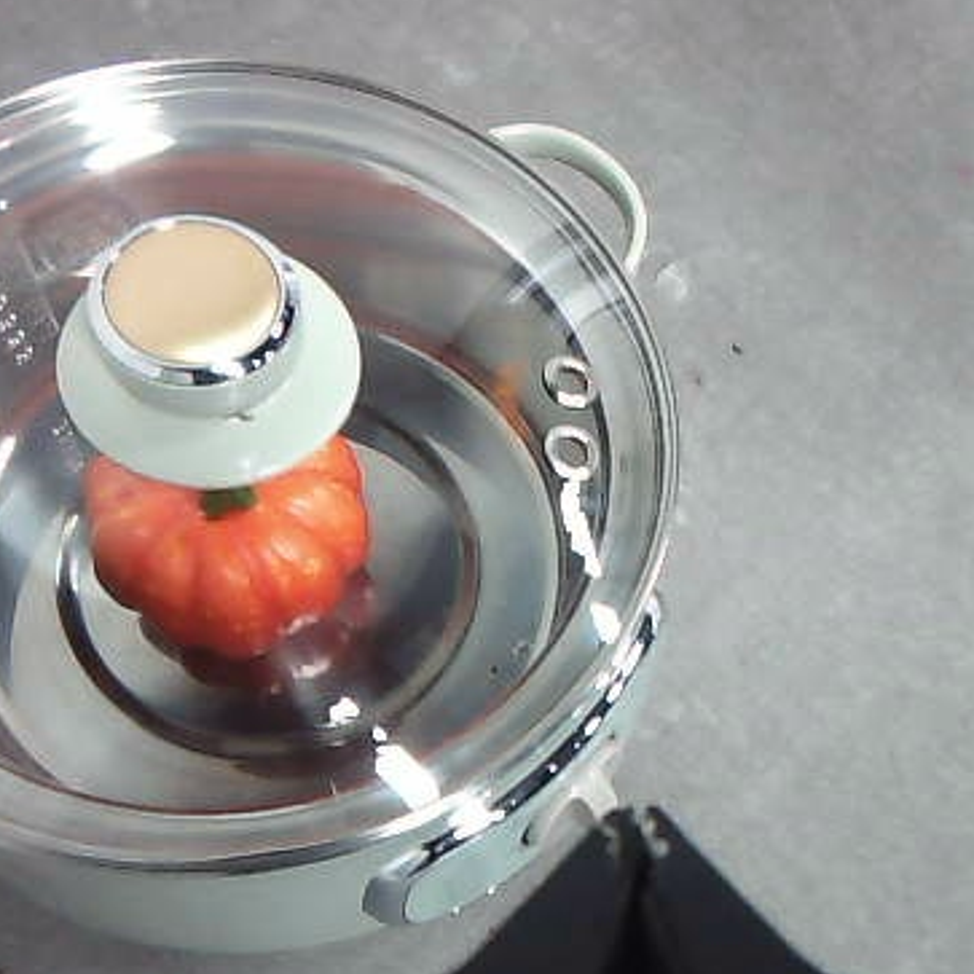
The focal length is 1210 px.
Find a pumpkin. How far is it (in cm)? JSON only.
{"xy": [224, 567], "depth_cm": 35.2}
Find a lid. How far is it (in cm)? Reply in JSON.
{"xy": [312, 226], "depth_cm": 37.9}
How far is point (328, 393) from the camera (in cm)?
30.4
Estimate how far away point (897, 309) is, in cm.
55.0
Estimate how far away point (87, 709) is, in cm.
40.5
